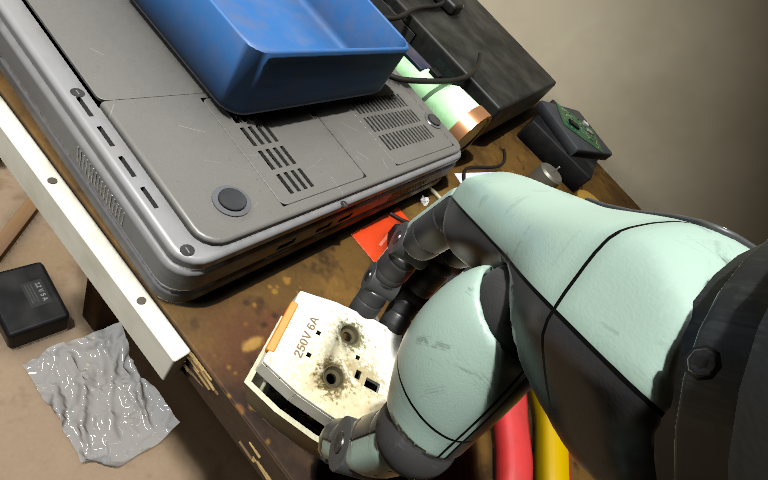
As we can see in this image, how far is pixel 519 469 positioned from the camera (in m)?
0.239

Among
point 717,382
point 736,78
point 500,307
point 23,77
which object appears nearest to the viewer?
point 717,382

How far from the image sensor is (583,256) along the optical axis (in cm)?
7.0

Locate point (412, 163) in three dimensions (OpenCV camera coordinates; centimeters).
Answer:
(2.1, -5.6, 30.6)

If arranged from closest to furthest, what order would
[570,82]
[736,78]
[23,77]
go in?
[23,77]
[736,78]
[570,82]

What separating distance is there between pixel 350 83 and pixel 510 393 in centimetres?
24.4

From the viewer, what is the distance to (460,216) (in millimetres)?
121

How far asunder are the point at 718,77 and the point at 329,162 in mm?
663

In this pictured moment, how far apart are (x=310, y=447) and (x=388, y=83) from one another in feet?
0.929

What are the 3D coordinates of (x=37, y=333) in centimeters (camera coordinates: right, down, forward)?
(-60.4, 16.3, 73.1)

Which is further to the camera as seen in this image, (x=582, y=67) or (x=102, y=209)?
(x=582, y=67)

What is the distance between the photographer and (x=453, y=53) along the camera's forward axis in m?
0.450

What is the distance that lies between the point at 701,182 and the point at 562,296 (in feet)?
2.549

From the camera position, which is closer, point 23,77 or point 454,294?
point 454,294

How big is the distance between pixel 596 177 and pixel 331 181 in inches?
21.90

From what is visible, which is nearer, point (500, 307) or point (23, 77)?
point (500, 307)

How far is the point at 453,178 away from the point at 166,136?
275 millimetres

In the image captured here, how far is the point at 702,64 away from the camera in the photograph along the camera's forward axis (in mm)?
619

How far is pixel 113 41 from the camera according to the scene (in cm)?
21.5

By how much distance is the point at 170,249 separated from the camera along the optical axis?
17.6cm

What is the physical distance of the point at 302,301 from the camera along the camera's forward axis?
0.593 feet

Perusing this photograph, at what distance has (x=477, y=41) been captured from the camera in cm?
52.3

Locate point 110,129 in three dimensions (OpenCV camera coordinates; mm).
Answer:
(-124, -50, 190)
